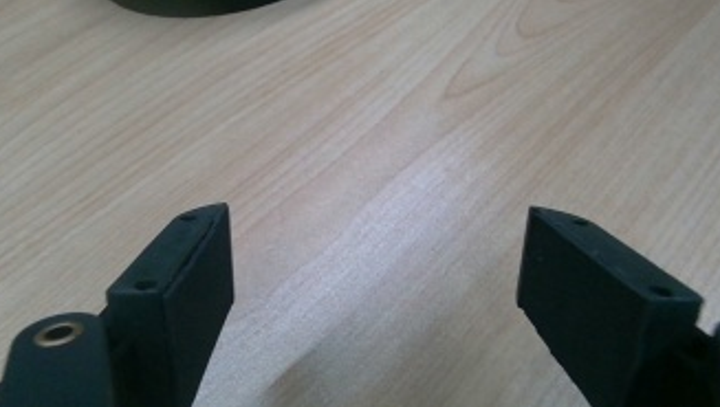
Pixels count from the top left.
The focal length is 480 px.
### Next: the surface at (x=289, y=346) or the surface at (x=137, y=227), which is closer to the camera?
The surface at (x=289, y=346).

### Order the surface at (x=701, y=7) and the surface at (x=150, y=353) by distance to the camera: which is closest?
The surface at (x=150, y=353).

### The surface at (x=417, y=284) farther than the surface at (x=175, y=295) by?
6.3cm.

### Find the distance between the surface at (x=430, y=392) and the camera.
11.4cm.

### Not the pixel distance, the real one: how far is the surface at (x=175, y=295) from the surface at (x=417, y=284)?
7.7cm.

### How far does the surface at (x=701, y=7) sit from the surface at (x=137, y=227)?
22.6cm.

